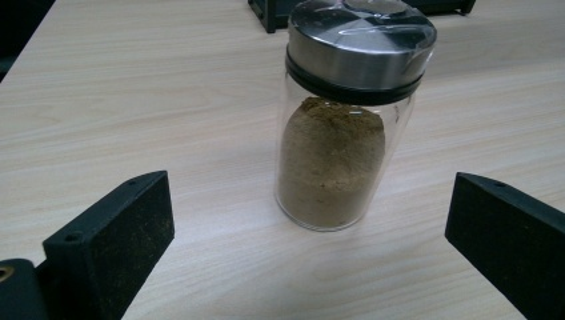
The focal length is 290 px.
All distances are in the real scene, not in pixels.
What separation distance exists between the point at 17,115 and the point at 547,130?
492mm

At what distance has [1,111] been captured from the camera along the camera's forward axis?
0.256m

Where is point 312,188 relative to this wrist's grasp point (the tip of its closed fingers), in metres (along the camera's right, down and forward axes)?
(0.008, 0.009, 0.058)

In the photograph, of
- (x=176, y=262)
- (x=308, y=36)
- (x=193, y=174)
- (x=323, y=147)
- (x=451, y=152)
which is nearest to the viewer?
(x=308, y=36)

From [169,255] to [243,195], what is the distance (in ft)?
0.206

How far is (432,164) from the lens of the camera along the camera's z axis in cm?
24.7

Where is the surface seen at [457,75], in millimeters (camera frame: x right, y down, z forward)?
(213, -104, 350)

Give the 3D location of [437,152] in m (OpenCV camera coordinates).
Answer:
(0.139, -0.007, 0.258)

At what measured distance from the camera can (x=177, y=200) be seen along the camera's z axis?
8.15 inches

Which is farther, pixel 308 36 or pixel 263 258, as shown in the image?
pixel 263 258

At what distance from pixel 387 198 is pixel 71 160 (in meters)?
0.245

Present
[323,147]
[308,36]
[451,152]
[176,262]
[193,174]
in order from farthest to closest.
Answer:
1. [451,152]
2. [193,174]
3. [176,262]
4. [323,147]
5. [308,36]

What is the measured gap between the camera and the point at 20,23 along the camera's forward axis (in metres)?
1.265

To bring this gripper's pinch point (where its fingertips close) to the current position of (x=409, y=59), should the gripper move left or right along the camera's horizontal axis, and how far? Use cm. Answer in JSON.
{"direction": "right", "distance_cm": 4.2}

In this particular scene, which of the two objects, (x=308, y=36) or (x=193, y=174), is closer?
(x=308, y=36)

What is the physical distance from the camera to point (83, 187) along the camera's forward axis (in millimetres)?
207

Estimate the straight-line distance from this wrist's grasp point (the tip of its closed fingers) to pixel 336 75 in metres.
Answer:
0.047

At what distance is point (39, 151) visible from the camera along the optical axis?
0.742ft

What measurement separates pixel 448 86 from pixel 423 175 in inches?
6.10

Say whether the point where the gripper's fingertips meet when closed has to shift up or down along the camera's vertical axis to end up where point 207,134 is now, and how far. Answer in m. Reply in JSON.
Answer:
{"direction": "up", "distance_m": 0.030}

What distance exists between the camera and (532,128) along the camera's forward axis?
28.1 centimetres

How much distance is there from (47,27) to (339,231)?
17.00 inches

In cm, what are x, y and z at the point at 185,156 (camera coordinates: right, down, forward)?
(-7.8, -0.3, 23.4)

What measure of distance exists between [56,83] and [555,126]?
1.630 feet

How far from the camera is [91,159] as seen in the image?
0.224 meters

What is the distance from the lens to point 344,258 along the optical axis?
0.612ft

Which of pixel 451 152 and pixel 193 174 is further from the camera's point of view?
pixel 451 152
